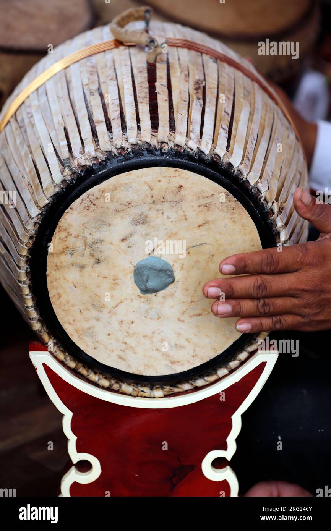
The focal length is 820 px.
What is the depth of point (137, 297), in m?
0.829
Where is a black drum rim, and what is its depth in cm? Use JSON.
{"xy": [97, 179], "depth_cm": 79.0}
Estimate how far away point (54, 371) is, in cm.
83.1
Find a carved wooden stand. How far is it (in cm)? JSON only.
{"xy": [151, 433], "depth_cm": 87.0}
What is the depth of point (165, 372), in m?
0.858
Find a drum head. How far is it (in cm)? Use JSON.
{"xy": [127, 239], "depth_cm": 81.0}
